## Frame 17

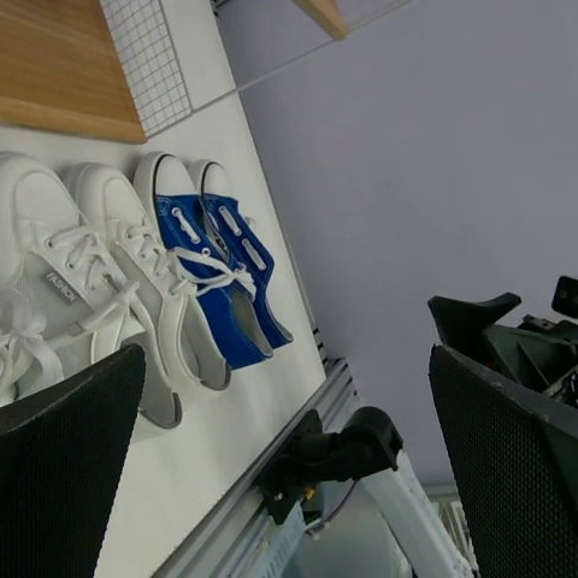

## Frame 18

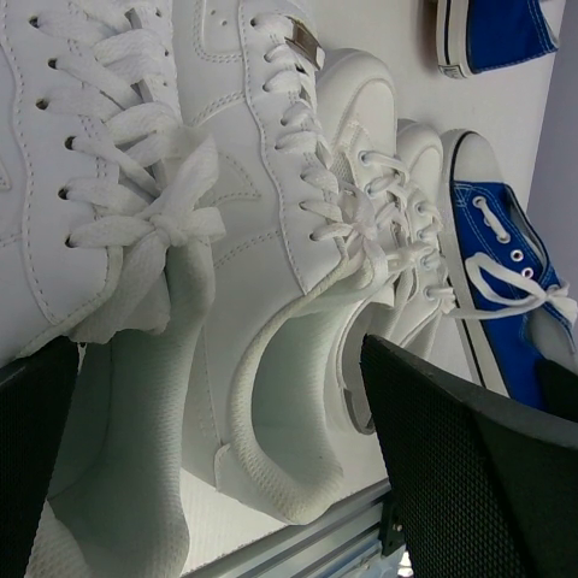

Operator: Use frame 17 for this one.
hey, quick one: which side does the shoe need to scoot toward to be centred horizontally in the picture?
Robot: Right.
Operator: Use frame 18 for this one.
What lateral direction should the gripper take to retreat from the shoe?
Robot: Left.
